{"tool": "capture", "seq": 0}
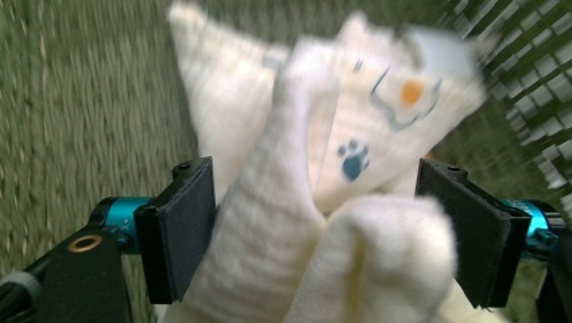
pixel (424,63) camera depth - 7 inches
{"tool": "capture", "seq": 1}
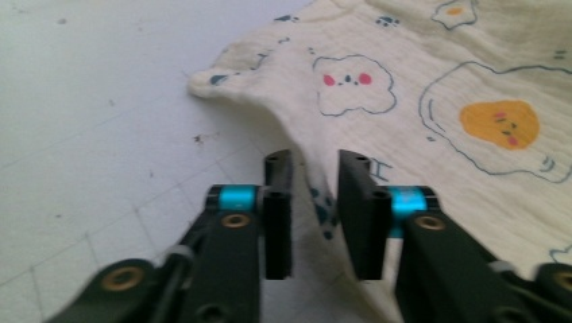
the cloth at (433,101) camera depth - 6 inches
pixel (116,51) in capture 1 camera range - 7 inches
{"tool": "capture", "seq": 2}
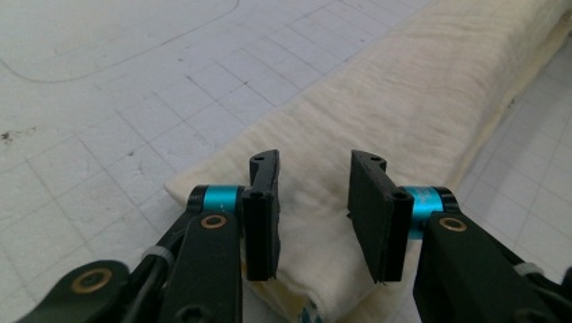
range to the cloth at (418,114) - 5 inches
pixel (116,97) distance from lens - 6 inches
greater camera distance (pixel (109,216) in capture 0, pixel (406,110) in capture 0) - pixel (406,110) in capture 0
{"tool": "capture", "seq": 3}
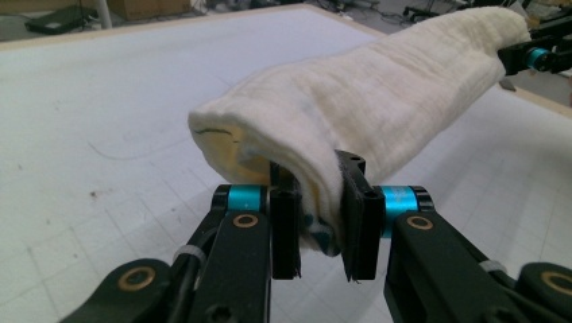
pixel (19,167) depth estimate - 8 inches
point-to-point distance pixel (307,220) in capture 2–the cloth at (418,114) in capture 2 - 3 inches
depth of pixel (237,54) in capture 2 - 7 inches
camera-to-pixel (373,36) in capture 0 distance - 7 inches
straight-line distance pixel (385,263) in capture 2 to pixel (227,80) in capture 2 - 5 inches
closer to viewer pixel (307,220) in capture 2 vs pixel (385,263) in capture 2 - pixel (385,263) in capture 2
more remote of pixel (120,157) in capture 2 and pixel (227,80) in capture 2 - pixel (227,80) in capture 2
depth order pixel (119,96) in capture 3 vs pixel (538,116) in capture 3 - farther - pixel (538,116) in capture 3
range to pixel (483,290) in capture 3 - 2 inches
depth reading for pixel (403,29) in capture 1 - 8 inches
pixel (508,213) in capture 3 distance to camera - 9 inches
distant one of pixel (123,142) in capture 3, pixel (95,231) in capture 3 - pixel (123,142) in capture 3
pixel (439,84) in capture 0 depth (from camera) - 6 inches
